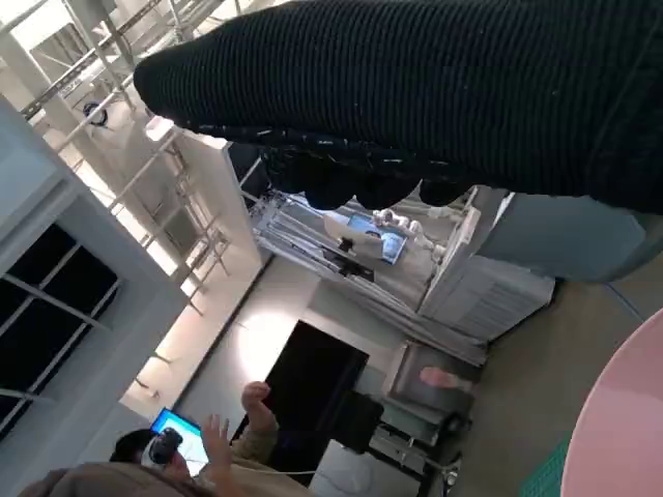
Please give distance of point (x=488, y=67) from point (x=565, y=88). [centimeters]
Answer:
1.1 cm
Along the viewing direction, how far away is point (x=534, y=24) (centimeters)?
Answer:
6.2 cm
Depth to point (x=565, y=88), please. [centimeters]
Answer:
6.0 cm
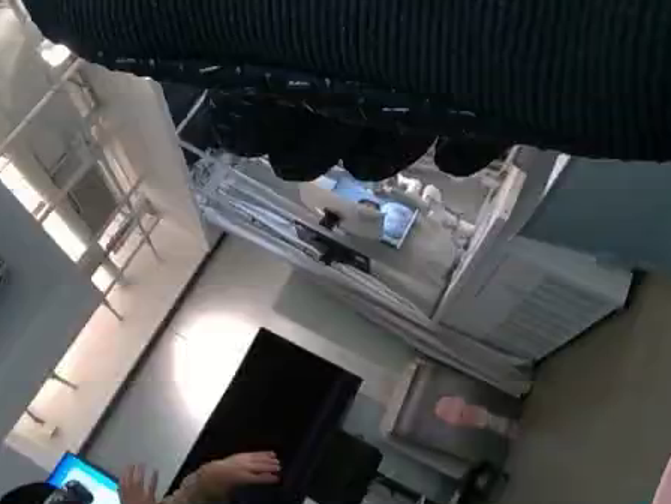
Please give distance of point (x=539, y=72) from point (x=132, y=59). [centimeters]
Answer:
5.5 cm
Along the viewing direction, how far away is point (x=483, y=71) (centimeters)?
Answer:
6.9 cm
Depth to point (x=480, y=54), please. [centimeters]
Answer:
6.8 cm
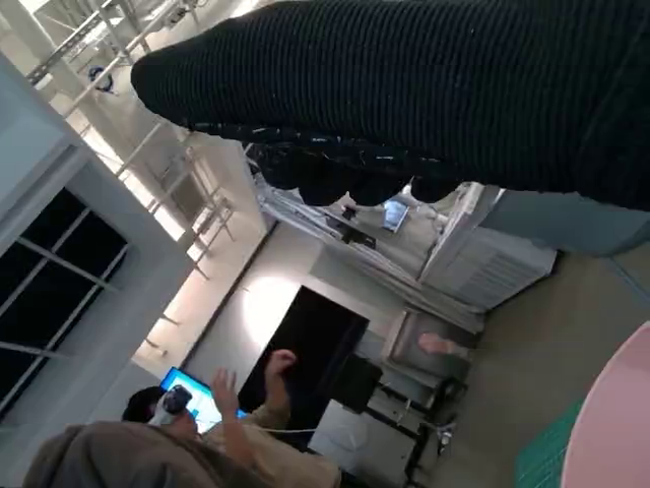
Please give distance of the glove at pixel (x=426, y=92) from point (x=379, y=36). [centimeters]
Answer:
1.2 cm
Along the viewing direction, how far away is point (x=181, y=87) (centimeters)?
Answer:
7.9 cm
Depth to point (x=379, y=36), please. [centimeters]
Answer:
6.3 cm
